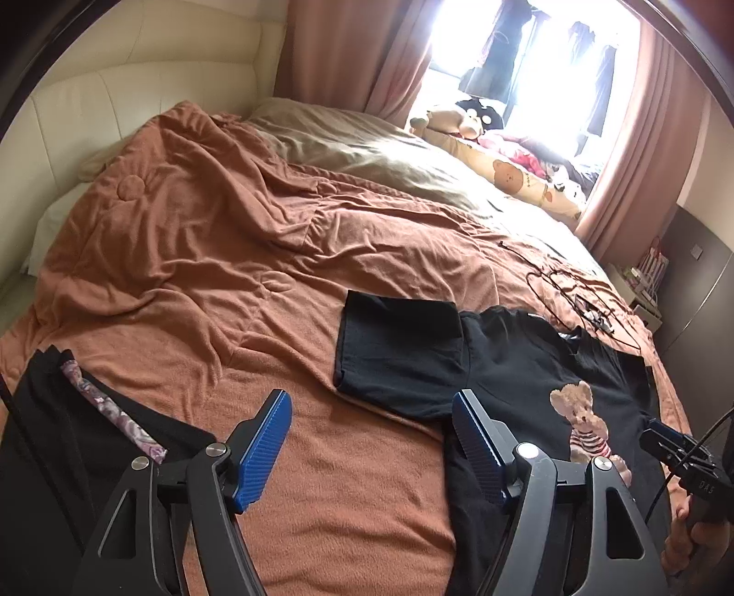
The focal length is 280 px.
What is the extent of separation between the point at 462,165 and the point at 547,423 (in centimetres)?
106.2

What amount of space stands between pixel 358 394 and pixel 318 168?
2.019 feet

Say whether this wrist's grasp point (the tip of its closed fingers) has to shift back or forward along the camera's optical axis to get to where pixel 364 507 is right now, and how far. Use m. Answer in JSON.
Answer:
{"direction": "forward", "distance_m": 0.087}

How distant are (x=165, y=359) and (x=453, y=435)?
342 millimetres

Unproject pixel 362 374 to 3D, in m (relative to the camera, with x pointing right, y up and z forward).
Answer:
(-0.007, -0.067, 0.325)

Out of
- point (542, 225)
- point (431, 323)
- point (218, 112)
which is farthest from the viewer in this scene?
point (542, 225)

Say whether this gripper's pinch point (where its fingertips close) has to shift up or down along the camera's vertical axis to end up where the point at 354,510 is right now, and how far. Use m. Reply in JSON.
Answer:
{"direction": "down", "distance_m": 0.140}

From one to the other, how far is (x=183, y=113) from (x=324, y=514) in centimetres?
69.8

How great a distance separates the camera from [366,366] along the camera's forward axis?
34.1cm

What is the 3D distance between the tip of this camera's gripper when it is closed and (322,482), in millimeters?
158

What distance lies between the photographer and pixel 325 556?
0.569ft

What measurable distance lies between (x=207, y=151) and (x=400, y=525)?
2.161 ft

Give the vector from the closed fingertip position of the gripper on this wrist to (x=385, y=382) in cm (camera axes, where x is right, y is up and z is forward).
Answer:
(2.0, -4.1, 19.3)

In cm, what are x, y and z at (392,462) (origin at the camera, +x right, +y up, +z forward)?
(2.4, -14.7, 25.9)

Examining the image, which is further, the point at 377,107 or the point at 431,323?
the point at 377,107

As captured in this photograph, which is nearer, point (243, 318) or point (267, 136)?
point (243, 318)

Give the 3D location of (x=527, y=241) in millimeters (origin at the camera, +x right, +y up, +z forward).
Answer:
(519, 249, 801)

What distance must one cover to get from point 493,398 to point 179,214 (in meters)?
0.537

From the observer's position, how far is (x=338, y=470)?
0.240 m

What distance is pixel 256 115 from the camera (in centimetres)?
80.9

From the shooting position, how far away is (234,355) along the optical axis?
298 millimetres

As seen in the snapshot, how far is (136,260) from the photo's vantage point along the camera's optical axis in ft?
0.978

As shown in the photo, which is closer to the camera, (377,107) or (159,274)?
(159,274)

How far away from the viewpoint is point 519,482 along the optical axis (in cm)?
6.6

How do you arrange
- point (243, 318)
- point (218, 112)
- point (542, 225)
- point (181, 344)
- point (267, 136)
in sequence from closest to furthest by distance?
point (181, 344)
point (243, 318)
point (267, 136)
point (218, 112)
point (542, 225)

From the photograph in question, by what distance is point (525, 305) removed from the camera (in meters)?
0.515

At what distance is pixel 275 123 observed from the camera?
794mm
